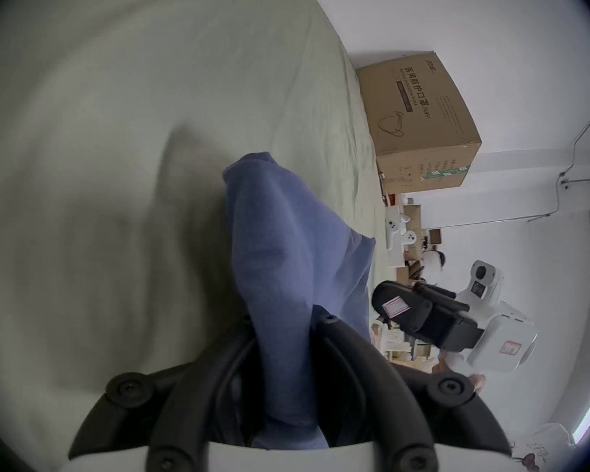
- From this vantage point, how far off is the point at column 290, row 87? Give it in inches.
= 6.8
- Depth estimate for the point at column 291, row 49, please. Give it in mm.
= 182
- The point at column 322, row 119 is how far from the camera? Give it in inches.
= 9.6
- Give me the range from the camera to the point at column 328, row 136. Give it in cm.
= 26.0
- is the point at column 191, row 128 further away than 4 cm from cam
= yes
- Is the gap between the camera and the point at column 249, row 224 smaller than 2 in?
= no
